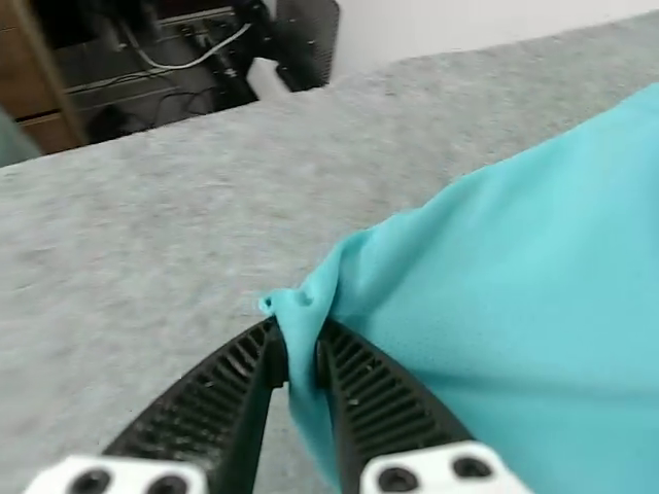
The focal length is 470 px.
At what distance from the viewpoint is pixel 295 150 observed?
0.309 meters

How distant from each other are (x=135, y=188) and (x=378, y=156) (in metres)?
0.155

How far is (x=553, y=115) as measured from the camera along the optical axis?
1.143 ft

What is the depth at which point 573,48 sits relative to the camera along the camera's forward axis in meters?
0.395

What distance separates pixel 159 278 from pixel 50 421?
3.23 inches

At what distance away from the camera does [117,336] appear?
9.28 inches

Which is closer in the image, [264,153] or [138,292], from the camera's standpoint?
[138,292]

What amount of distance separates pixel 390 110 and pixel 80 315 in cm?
23.8

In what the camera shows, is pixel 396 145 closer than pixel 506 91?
Yes

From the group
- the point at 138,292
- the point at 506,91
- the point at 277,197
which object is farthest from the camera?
the point at 506,91

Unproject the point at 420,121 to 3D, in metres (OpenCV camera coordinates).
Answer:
(0.073, -0.085, 0.333)

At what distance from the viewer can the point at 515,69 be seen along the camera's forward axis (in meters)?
0.374

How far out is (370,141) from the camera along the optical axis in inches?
12.56

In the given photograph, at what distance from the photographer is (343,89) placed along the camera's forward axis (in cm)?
34.5

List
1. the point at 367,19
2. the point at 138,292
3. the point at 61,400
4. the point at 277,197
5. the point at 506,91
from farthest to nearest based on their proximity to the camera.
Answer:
the point at 367,19
the point at 506,91
the point at 277,197
the point at 138,292
the point at 61,400

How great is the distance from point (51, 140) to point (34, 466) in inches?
41.09

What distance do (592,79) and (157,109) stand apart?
1.272 metres

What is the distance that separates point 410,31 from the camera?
920 mm

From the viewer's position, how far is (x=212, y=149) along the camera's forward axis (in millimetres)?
303

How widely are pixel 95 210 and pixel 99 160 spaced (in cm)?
3.8

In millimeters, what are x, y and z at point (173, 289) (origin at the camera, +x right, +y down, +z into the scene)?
(-77, 26, 251)

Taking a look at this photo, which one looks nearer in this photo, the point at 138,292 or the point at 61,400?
the point at 61,400

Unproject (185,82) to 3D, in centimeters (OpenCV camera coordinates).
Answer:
(-41.1, -49.7, 146.9)
